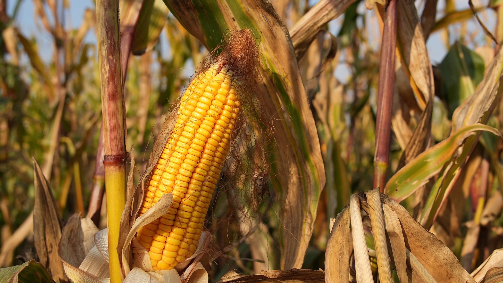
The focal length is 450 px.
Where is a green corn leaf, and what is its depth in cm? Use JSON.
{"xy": [429, 163], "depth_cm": 45.5}
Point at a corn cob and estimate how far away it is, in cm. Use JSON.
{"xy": [191, 165], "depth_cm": 36.3}
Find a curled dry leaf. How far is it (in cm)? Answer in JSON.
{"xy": [431, 269], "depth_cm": 35.6}
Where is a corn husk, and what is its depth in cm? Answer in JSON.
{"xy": [139, 277], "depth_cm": 34.8}
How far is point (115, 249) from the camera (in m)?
0.350
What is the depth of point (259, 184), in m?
0.463
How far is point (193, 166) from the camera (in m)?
0.364
